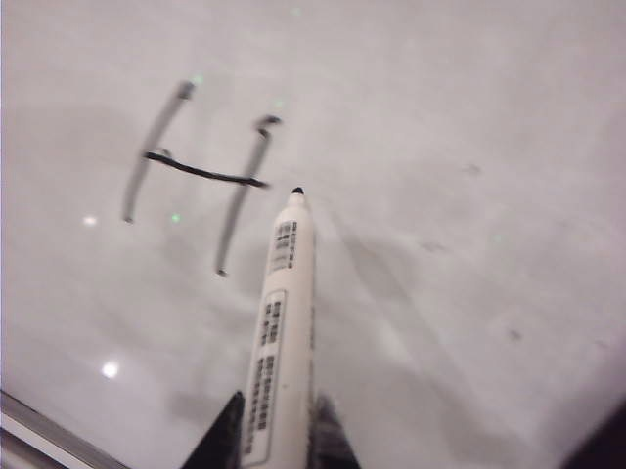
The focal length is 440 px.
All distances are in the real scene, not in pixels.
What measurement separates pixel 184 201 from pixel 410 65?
11.7cm

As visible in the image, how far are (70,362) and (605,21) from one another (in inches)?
12.27

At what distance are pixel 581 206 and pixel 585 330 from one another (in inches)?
2.02

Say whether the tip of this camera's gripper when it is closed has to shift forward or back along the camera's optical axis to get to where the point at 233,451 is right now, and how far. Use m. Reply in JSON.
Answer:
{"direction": "back", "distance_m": 0.018}

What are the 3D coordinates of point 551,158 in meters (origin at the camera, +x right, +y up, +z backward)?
(0.083, 0.026, -0.159)

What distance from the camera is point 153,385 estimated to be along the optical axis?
258 millimetres

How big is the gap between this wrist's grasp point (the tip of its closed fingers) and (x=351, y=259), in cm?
10.5

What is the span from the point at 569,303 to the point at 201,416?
200mm

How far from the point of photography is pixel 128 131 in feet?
0.669

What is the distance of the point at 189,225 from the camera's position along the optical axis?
0.213 meters

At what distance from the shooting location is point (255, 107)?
18.3 cm

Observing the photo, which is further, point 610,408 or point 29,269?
point 29,269

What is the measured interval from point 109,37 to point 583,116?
188 mm

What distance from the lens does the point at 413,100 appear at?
0.165 m

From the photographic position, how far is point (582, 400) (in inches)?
7.34

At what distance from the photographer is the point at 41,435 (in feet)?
0.984

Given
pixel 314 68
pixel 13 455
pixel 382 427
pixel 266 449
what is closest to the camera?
pixel 266 449

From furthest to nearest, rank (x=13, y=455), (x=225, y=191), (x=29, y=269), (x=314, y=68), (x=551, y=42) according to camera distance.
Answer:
(x=13, y=455)
(x=29, y=269)
(x=225, y=191)
(x=314, y=68)
(x=551, y=42)

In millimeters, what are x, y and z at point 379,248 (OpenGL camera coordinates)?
(26, -7, -189)

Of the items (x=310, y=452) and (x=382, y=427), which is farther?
(x=382, y=427)

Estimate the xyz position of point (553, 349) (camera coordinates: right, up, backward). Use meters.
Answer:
(0.096, -0.048, -0.183)

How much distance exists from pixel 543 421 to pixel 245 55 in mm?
200

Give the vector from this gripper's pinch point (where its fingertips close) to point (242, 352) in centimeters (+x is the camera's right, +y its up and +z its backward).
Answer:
(-3.1, -2.5, -13.5)

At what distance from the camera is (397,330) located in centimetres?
20.0

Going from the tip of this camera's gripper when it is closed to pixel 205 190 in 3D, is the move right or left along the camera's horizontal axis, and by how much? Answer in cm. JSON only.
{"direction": "left", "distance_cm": 4.3}

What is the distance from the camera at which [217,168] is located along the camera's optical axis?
0.649 ft

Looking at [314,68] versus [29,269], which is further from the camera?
[29,269]
